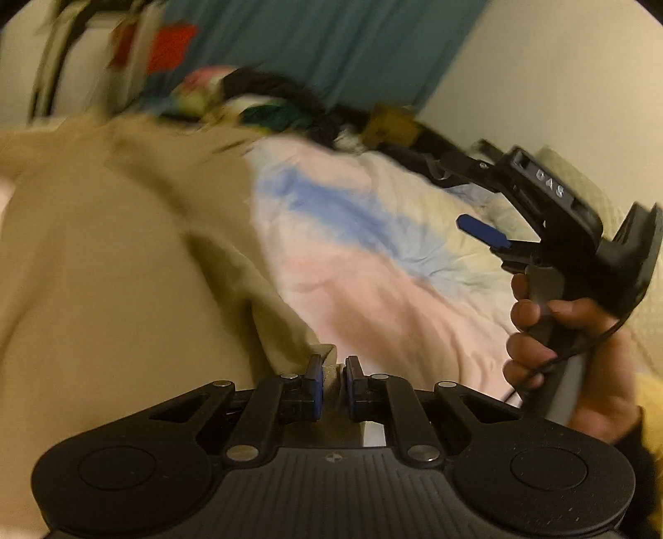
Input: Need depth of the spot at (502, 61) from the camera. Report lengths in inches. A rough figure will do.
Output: 54 inches
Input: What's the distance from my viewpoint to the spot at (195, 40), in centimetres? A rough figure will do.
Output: 100 centimetres
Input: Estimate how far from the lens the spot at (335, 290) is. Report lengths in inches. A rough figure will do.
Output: 14 inches
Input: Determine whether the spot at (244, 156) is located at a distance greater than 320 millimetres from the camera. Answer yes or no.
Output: yes
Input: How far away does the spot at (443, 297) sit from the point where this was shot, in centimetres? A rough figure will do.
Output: 46 centimetres
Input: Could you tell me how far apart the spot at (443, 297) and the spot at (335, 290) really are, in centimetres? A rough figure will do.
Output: 20 centimetres
